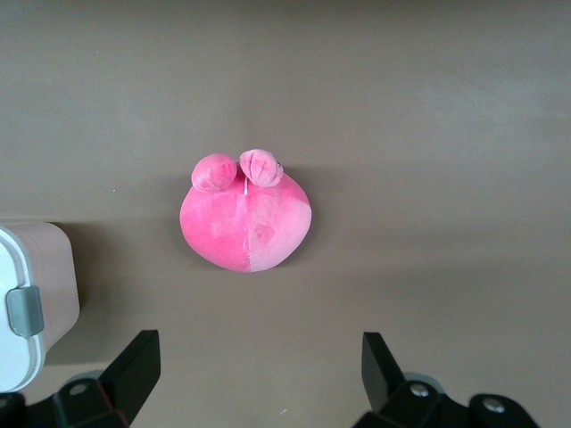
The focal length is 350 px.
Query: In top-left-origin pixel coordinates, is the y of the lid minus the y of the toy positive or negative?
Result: positive
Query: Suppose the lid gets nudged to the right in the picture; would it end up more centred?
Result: yes
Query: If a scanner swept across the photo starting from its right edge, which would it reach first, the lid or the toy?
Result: the toy
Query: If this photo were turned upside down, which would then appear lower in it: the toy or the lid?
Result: the toy
